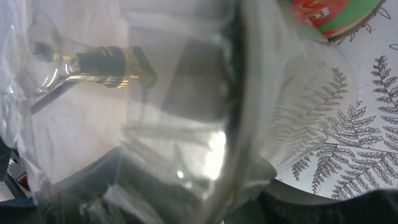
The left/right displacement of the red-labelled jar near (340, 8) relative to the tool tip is 9 cm to the right.
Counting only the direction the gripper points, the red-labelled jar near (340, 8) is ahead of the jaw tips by 5 cm.
